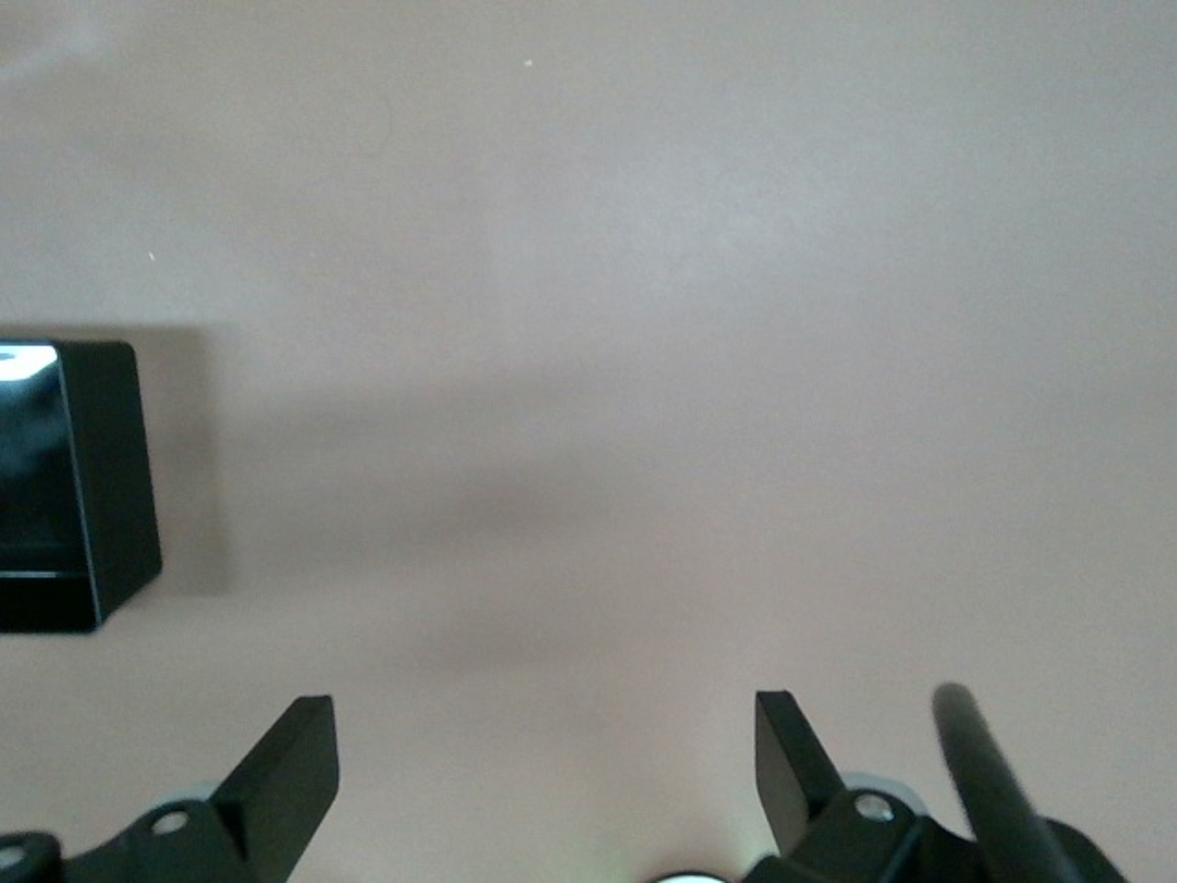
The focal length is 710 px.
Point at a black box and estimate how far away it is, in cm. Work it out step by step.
Location: (50, 578)
Opposite edges: (80, 343), (80, 630)
Span in pixels = 630 - 343 = 287 px
Real span ≈ 23.7 cm
Distance from the camera = focal length · real span / span in pixels = 710 · 23.7 / 287 = 58.6 cm
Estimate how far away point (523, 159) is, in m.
0.596
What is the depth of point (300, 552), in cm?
67.4
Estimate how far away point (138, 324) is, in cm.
63.0
